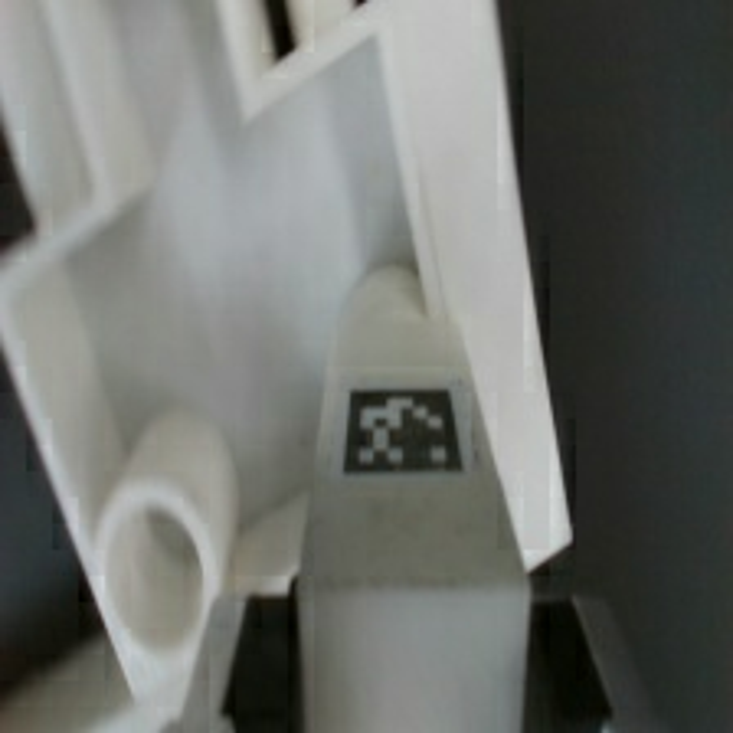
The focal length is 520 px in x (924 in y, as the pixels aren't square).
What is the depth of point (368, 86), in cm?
14.2
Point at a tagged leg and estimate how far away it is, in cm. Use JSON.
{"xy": [407, 394], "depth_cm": 9.2}
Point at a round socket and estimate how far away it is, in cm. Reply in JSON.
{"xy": [155, 541], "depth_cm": 16.2}
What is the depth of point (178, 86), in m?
0.14
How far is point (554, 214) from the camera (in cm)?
15.1
